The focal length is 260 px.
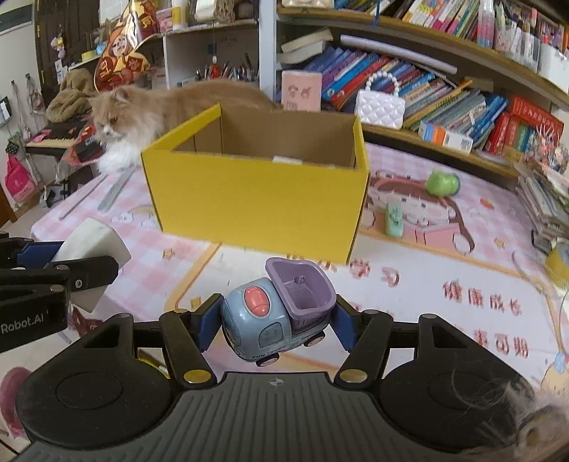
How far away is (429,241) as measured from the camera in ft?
1.081

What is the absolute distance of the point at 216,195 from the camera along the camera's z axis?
10.54 inches

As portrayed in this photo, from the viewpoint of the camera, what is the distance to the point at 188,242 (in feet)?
1.047

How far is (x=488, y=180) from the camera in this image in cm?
53.8

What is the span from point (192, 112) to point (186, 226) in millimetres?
306

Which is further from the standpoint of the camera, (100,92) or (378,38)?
(100,92)

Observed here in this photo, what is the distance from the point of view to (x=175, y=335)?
75mm

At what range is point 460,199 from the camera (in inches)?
16.61

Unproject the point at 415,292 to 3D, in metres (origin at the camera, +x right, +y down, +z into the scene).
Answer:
(0.158, 0.064, 0.264)

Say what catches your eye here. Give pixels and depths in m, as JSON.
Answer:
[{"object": "blue-and-purple plastic toy truck", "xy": [279, 311], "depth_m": 0.110}, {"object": "yellow cardboard box", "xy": [256, 188], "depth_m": 0.251}]

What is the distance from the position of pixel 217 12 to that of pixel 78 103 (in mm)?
765

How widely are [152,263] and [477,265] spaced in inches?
16.93

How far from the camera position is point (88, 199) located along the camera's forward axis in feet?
1.312

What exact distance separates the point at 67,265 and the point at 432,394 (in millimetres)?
157

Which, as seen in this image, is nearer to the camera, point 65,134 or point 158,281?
point 158,281

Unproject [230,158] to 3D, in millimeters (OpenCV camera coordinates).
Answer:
(-41, -71, 236)

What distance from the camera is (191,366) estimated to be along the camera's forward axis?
0.059 meters

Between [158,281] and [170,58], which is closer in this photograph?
[158,281]
